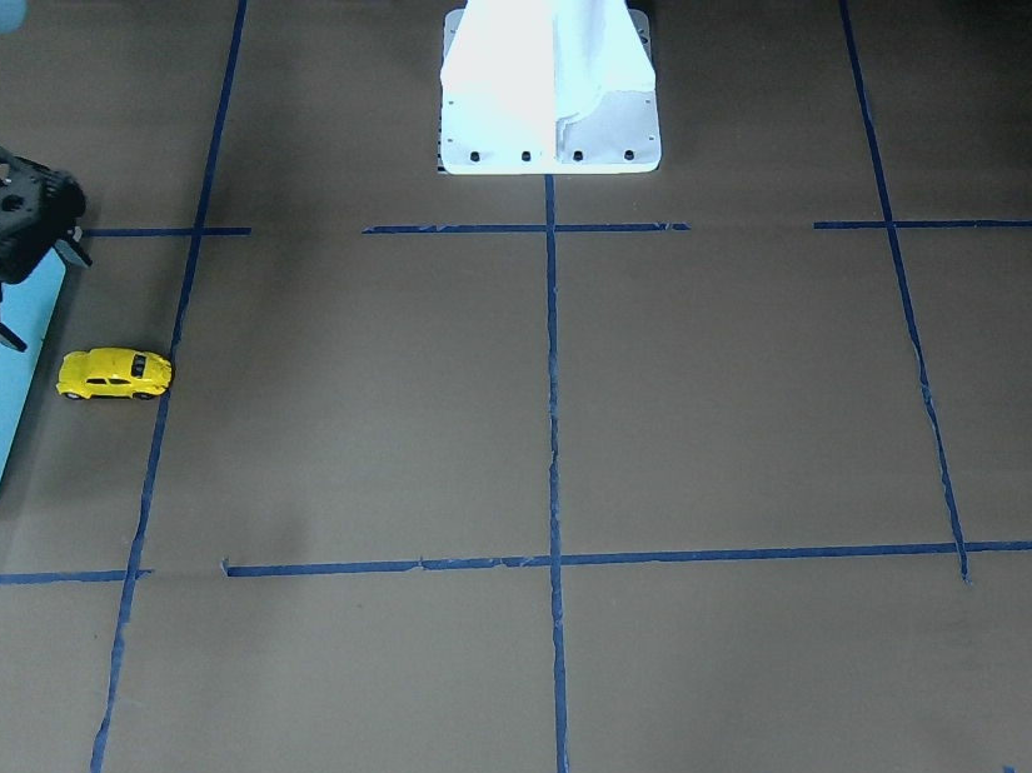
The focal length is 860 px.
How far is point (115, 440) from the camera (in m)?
0.86
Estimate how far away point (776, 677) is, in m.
0.80
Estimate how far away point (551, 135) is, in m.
0.99
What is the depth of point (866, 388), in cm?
92.6
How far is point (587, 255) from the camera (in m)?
0.98
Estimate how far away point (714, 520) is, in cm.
85.4
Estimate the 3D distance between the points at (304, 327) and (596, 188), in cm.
37.0
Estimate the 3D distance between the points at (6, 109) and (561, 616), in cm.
90.2
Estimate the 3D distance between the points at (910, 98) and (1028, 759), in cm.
80.5
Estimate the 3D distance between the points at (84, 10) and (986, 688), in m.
1.32
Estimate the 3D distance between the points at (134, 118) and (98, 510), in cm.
50.2
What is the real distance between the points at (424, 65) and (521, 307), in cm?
37.7
